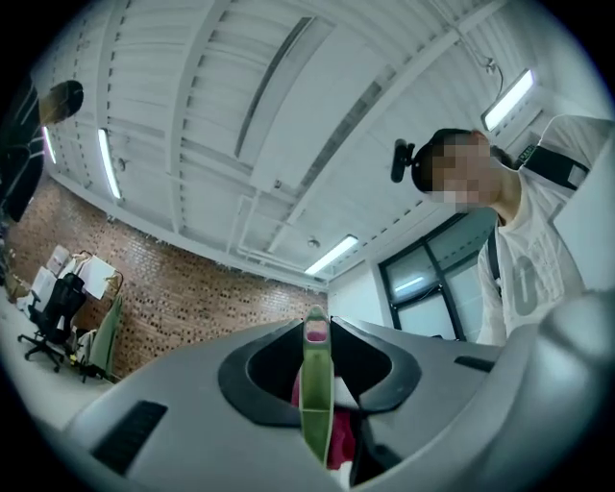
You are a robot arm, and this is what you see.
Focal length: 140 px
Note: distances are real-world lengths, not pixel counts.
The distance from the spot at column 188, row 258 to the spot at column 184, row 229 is 69 centimetres.
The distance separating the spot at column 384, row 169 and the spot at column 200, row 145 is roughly 234 centimetres.
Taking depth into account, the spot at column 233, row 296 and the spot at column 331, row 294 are 210 centimetres apart.
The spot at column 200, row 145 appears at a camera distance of 131 centimetres.
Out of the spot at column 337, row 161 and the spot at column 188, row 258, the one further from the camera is the spot at column 188, row 258.
